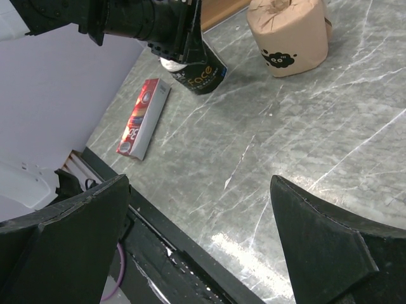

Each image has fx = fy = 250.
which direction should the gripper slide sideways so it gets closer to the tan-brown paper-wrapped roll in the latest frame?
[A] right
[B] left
[A] right
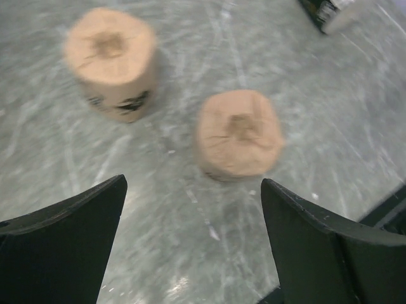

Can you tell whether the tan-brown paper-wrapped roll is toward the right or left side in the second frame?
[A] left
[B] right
[A] left
